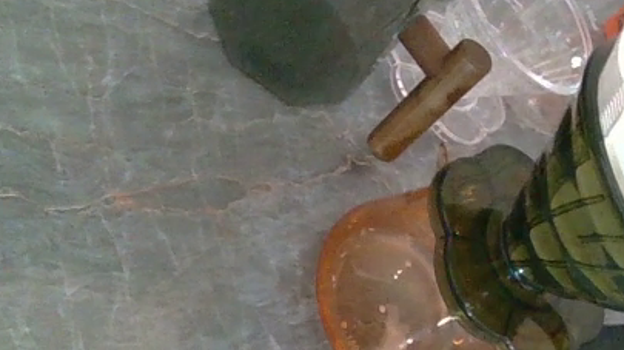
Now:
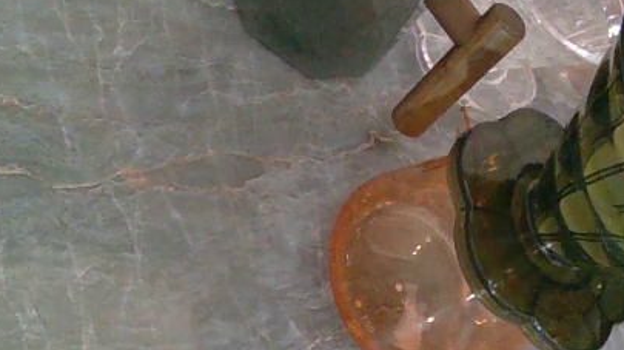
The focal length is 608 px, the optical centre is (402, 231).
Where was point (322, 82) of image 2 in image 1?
[301, 109]
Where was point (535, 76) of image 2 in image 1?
[504, 103]
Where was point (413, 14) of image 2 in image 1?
[388, 46]
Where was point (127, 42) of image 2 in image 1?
[115, 71]
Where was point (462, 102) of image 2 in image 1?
[435, 128]
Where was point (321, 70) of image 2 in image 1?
[300, 97]
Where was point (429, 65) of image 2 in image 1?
[403, 93]
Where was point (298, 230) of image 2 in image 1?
[278, 250]
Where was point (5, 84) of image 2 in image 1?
[0, 111]
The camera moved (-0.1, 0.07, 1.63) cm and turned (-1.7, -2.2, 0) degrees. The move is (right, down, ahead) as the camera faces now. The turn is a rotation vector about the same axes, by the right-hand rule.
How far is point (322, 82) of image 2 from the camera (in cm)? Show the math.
In image 1: (301, 109)
Lens distortion: small
Without the rotation = (301, 109) rotated by (1.7, 2.2, 0) degrees = (324, 91)
Disparity in y = 91 − 82 = 9 px, too small to triangulate
Depth ≈ 30.7 cm
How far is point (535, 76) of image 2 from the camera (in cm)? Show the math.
In image 1: (504, 103)
Lens distortion: small
Without the rotation = (504, 103) rotated by (1.7, 2.2, 0) degrees = (529, 83)
Disparity in y = 83 − 76 = 7 px, too small to triangulate
Depth ≈ 41.7 cm
